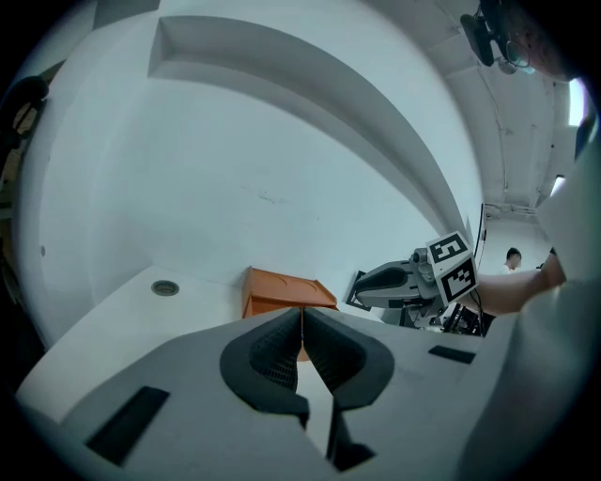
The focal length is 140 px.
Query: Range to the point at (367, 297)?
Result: About 21.9 centimetres.
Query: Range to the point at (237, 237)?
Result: About 51.7 centimetres.
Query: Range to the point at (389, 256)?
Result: About 87.4 centimetres.
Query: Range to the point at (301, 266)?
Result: About 64.3 centimetres.
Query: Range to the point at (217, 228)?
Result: About 48.5 centimetres.
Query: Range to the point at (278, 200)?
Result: About 54.9 centimetres.
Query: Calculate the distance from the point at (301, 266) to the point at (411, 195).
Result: About 93.6 centimetres.
